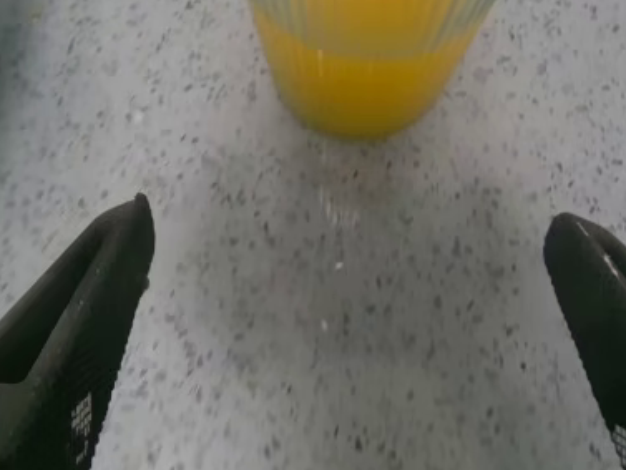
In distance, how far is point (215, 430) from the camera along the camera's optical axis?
186mm

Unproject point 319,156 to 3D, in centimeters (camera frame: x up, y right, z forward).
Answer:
(3.0, 0.2, 21.0)

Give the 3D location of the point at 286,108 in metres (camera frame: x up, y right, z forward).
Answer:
(0.050, -0.011, 0.215)

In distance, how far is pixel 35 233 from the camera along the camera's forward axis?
0.204 m

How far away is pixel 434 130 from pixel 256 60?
0.077 meters

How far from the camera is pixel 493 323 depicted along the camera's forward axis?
0.637 ft

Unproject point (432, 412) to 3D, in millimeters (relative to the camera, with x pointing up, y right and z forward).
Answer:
(-62, 42, 187)

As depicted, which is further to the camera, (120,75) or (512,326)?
(120,75)

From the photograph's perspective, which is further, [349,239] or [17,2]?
[17,2]

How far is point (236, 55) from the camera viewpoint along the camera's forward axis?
0.221 m

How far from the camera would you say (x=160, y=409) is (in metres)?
0.188

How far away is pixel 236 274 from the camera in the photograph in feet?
0.654

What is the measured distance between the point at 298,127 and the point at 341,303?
71 mm

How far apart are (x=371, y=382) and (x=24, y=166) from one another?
158 mm

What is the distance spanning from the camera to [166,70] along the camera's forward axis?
0.220m

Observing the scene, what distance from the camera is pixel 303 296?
0.197m

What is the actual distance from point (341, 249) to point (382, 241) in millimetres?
16

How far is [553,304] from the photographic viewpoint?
0.641ft

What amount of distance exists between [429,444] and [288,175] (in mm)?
110

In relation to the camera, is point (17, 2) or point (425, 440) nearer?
point (425, 440)

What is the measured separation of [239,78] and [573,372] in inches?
6.59
